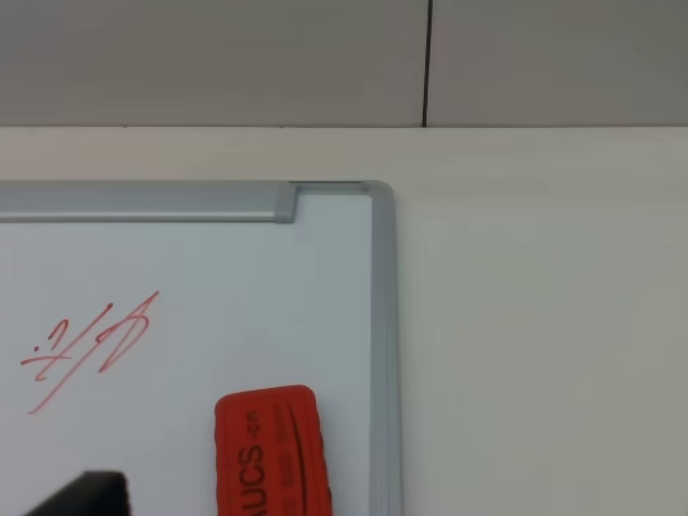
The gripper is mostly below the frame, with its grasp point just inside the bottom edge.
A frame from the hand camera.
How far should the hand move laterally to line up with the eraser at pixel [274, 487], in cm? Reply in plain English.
The left-right offset of the eraser at pixel [274, 487] with respect to the end effector is 5.2 centimeters left.

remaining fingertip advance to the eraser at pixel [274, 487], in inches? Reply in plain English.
The along-axis distance from the fingertips to the eraser at pixel [274, 487] works out to 8.6 inches.

